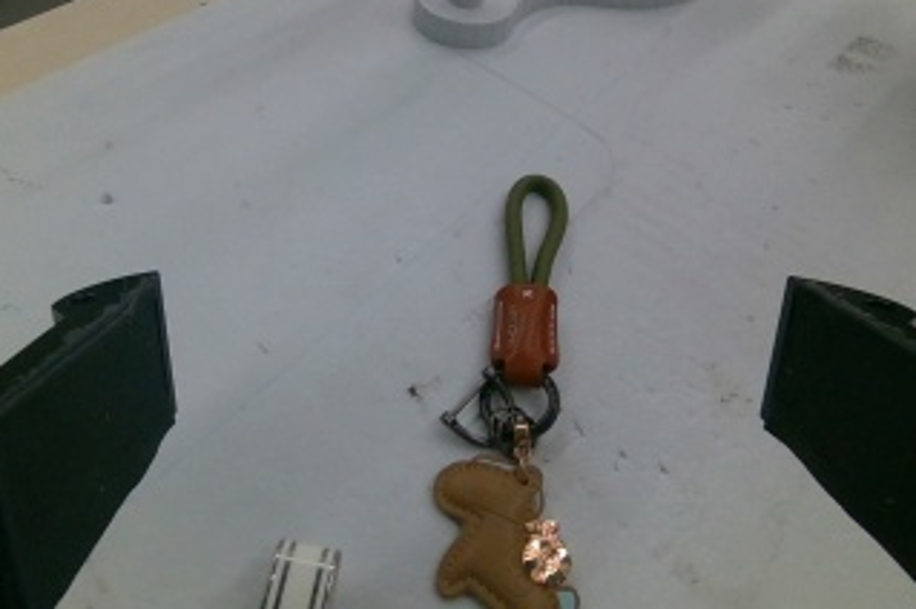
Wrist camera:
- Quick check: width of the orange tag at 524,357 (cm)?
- 2.2 cm
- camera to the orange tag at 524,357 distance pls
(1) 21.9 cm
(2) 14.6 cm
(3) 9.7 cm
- 1
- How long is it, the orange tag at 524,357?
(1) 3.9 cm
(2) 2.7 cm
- 1
